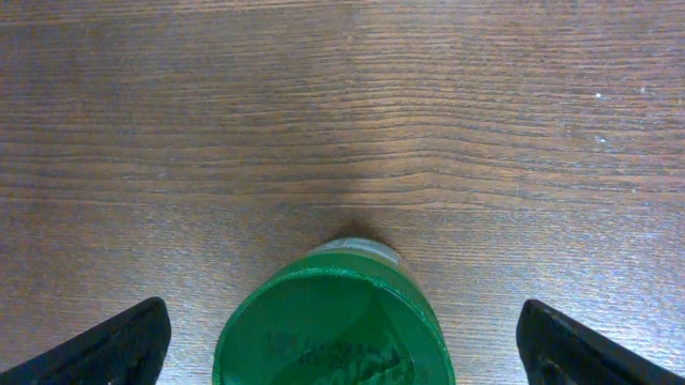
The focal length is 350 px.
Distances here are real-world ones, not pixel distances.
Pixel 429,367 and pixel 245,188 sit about 128 mm from each other.
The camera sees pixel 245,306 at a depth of 93 mm.
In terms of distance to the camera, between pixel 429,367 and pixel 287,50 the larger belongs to pixel 287,50.
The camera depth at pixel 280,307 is 92 mm.
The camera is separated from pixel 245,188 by 183 mm.
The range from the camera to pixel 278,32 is 185 mm.
